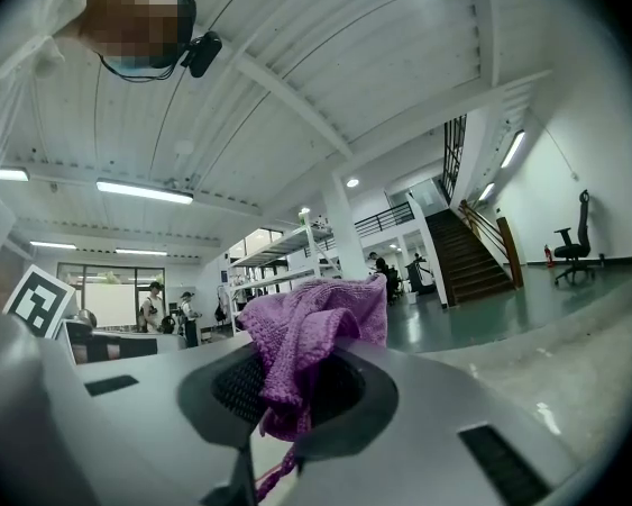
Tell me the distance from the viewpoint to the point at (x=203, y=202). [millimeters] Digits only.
2138
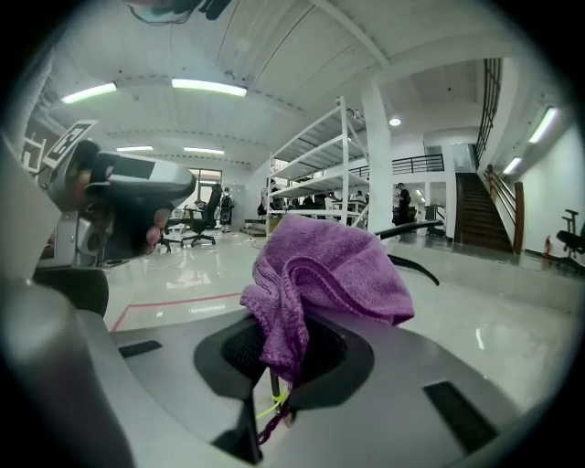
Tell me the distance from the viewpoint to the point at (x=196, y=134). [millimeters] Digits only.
2930
